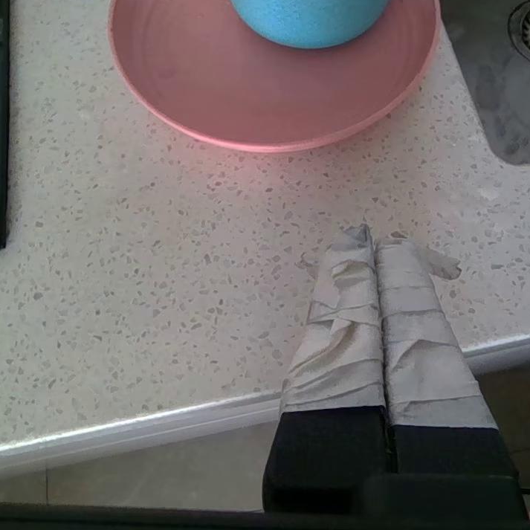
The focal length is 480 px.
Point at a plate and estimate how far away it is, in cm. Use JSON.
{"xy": [261, 91], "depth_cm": 29.2}
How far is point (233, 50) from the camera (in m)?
0.301
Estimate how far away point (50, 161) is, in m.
0.282
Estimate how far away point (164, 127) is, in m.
0.289
